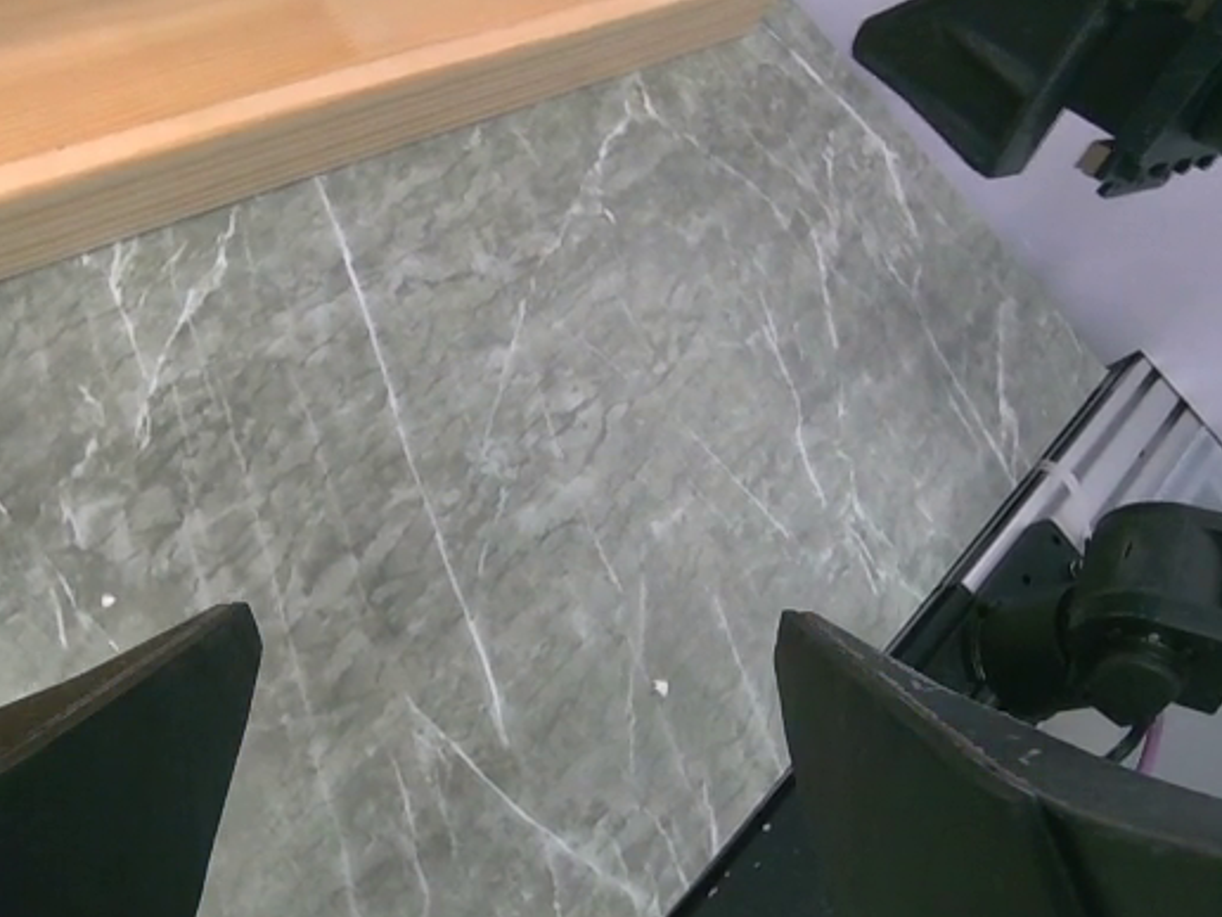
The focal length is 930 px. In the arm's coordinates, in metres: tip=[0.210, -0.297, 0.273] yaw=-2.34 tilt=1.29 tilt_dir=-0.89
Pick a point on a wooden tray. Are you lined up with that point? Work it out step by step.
Wooden tray: pixel (15, 107)
Going straight down, the gripper lands at: (303, 783)
Error right in the picture ≈ -0.159 m
Error up in the picture ≈ 0.283 m
Picture right, in the arm's axes = (cos(yaw), sin(yaw)) = (cos(-2.34), sin(-2.34)) = (-0.696, -0.718)
Picture up, in the arm's axes = (-sin(yaw), cos(yaw)) = (0.718, -0.696)
Move = error right × picture right + error up × picture up = -0.159 × (-0.696, -0.718) + 0.283 × (0.718, -0.696) = (0.314, -0.083) m
Target = tip + move = (0.210, -0.297) + (0.314, -0.083) = (0.524, -0.380) m
Distance to move = √(0.314² + (-0.083)²) = 0.325 m
Lined up (within 0.02 m)? 0.325 ≥ 0.02, so no
